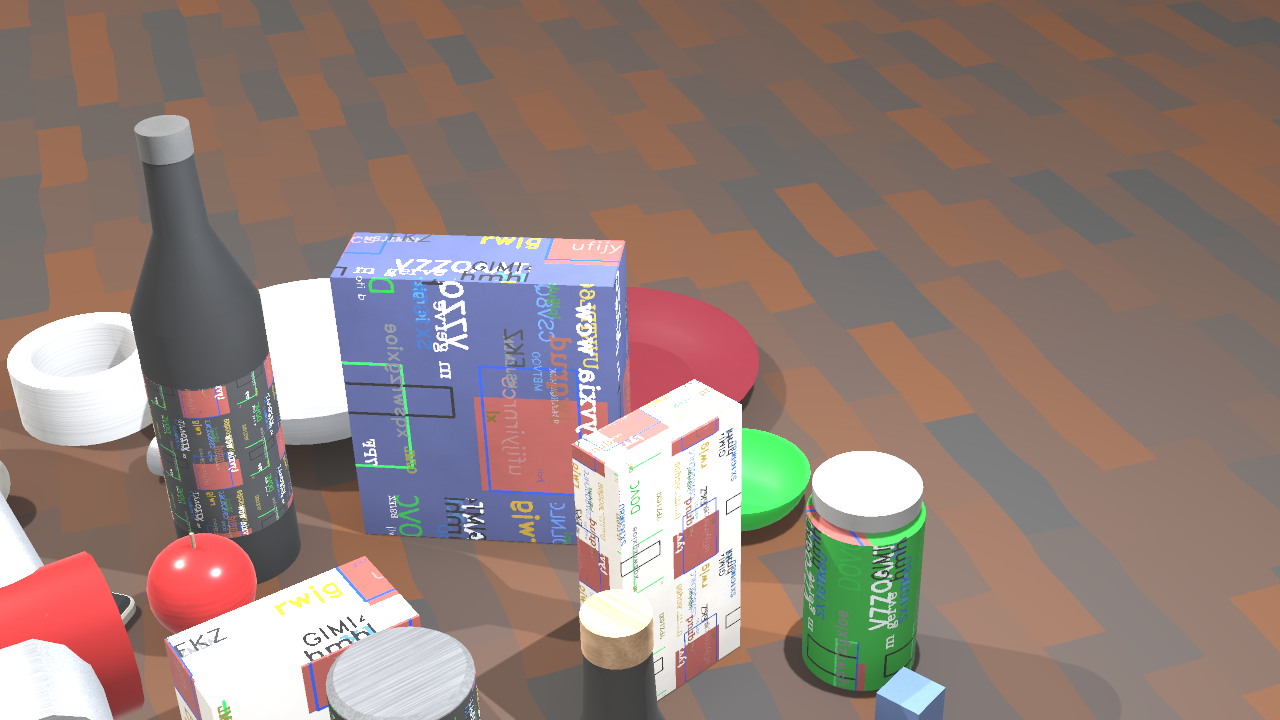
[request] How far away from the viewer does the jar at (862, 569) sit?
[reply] 92.0 cm.
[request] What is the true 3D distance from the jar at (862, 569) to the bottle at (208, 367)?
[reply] 39.4 cm.
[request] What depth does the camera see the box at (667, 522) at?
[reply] 91.3 cm.
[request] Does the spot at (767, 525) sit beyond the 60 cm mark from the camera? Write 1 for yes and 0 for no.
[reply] 1
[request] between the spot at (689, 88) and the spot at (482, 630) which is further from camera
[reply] The spot at (689, 88).
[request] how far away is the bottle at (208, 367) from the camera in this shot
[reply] 98.4 cm.
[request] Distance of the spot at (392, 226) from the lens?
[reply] 149.2 cm.
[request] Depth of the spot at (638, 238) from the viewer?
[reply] 146.1 cm.
